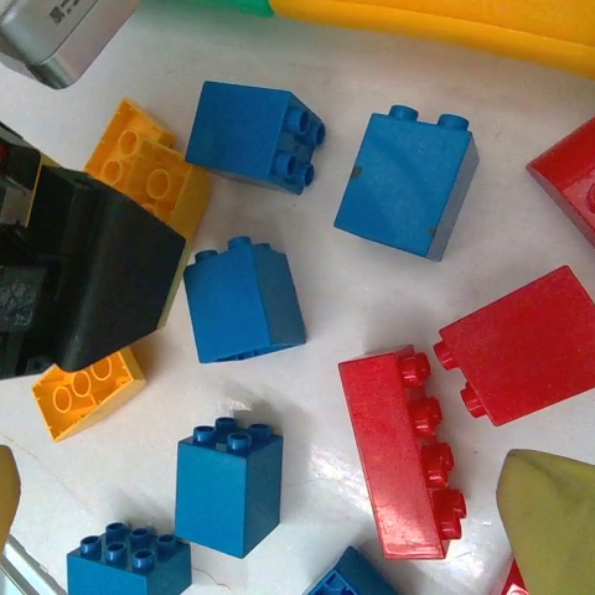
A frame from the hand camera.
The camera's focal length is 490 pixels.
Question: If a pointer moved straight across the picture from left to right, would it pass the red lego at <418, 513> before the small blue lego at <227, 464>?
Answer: No.

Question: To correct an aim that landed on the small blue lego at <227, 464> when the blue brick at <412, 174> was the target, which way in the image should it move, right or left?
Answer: Right.

